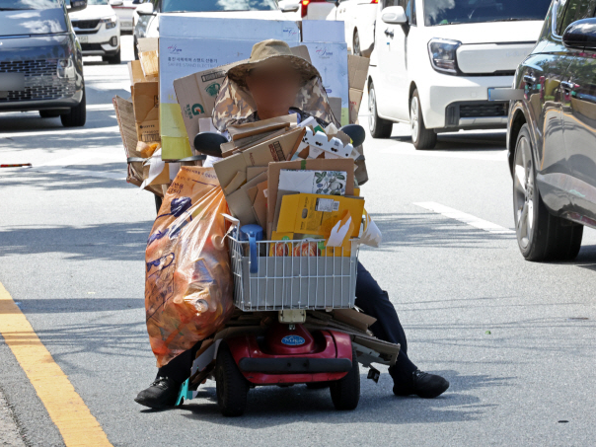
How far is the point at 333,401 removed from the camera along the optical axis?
9.02 m

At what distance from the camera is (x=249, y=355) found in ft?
28.0

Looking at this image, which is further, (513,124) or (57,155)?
(57,155)

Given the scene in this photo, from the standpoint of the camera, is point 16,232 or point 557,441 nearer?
point 557,441

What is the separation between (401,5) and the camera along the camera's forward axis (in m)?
29.2

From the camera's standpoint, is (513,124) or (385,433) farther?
(513,124)

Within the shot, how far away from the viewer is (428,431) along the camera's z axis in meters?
8.31

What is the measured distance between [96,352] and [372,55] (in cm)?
2107

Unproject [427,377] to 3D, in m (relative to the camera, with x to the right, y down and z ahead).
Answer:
(0.55, 0.65, 9.39)

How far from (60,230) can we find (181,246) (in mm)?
9438

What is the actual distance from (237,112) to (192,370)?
108cm

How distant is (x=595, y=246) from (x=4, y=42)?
1604cm

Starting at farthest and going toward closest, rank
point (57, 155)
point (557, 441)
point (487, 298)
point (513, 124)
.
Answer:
point (57, 155) → point (513, 124) → point (487, 298) → point (557, 441)

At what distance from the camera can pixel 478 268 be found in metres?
14.8

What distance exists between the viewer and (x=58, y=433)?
837cm

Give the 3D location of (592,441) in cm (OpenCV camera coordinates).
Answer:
(106, 79, 797)

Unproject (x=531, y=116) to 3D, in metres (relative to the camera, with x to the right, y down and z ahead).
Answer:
(1.58, -0.72, 14.91)

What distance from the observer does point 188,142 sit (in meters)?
9.74

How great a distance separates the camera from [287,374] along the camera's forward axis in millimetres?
8578

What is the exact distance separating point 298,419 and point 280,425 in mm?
178

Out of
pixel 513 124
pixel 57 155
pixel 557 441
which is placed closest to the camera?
pixel 557 441

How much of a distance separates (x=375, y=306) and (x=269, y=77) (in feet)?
3.58

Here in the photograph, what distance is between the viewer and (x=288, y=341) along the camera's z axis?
28.5ft
